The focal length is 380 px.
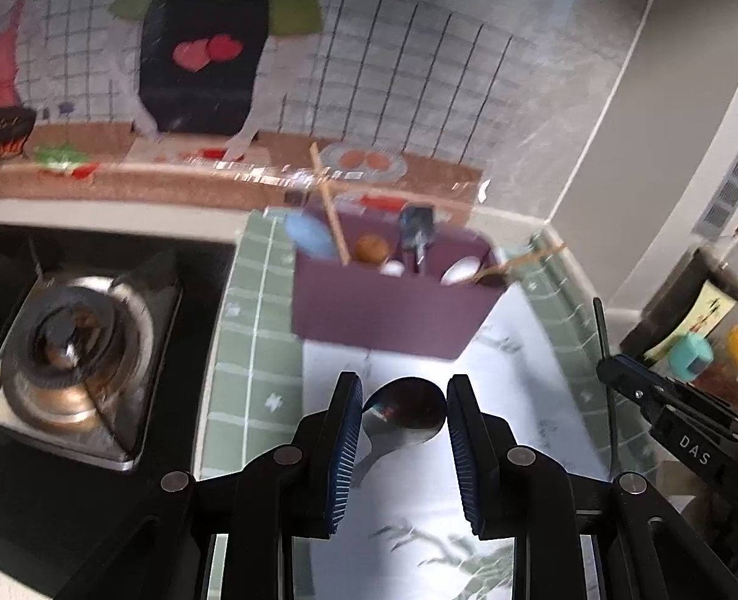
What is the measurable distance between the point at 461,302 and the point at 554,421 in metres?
0.177

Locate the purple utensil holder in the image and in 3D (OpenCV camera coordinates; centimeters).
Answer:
(388, 308), at (1.7, 0.8, 33.4)

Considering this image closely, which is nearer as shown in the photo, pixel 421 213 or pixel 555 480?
pixel 555 480

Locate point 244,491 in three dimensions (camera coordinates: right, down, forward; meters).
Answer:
(-0.027, 0.041, 0.070)

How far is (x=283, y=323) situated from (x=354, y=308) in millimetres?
87

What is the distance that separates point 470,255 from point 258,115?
0.304 meters

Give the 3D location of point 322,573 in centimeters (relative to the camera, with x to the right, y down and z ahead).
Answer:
(-3.8, 19.8, 22.0)

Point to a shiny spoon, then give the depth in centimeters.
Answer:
[401,411], 13.2 centimeters

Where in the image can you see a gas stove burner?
(66, 355)

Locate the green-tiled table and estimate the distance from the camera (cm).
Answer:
(243,380), 31.8 cm

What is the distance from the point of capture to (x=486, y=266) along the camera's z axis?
1.188ft

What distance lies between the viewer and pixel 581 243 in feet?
1.578

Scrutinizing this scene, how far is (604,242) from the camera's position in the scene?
0.434 m

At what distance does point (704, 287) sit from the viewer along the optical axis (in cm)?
31.4

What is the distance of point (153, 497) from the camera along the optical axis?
0.216 ft

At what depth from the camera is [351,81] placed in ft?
1.286

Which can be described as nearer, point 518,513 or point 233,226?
point 518,513

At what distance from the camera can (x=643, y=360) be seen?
15.86 inches

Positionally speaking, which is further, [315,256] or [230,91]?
[230,91]

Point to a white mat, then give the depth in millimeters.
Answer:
(419, 544), 249 millimeters

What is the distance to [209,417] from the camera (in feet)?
0.928

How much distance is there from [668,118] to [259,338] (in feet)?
1.744
